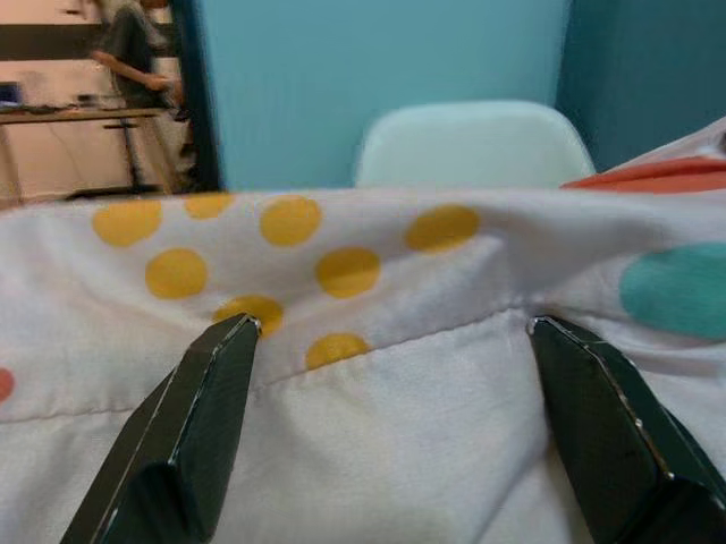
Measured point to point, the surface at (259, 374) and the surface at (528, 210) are 71 mm apart.
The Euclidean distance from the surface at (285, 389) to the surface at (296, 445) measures 13 mm.
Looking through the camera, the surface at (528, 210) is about 101 mm away.
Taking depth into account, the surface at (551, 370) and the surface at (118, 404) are 93 mm apart.
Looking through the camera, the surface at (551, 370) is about 99 mm away.
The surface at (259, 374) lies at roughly 107 mm from the camera.
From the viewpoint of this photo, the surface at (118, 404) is 99 mm away.
